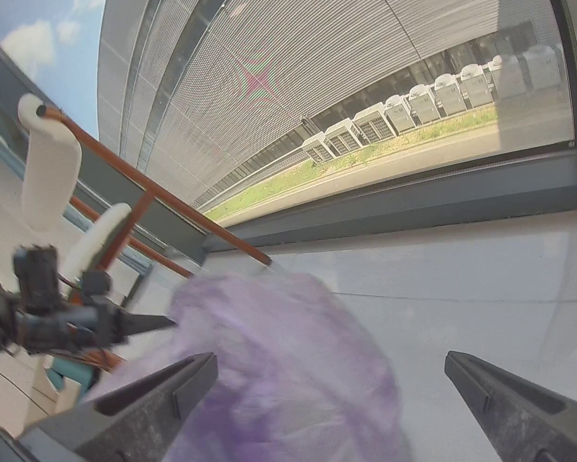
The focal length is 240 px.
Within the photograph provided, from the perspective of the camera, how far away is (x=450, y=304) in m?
0.278

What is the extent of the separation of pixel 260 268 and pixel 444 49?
0.691m

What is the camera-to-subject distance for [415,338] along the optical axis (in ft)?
0.950

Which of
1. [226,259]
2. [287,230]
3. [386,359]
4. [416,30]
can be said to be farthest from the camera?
[226,259]

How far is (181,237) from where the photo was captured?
120.1 cm

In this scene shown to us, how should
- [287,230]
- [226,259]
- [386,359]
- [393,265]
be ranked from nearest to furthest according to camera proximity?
[386,359], [393,265], [287,230], [226,259]

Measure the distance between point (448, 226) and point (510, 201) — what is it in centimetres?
11.3

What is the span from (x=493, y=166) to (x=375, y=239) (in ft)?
0.840

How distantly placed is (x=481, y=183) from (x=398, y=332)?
0.848 feet

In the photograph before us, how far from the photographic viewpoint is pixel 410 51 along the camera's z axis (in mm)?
254

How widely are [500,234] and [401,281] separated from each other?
0.172m

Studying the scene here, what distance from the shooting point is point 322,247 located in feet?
1.911

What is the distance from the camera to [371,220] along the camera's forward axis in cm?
44.6

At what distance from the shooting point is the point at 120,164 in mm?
531

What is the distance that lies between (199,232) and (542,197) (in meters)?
1.307

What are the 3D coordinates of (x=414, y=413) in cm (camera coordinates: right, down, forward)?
(14.9, 22.8, 23.0)

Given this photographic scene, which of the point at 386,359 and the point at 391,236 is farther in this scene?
the point at 391,236

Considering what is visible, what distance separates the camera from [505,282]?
9.15 inches

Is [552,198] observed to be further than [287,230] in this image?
No

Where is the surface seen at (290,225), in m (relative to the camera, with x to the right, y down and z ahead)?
(0.006, -0.016, 0.672)

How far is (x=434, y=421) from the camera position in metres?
0.207

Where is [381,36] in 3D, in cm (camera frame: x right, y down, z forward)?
(11.4, -26.4, 26.0)

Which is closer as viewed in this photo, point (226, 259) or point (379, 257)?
point (379, 257)
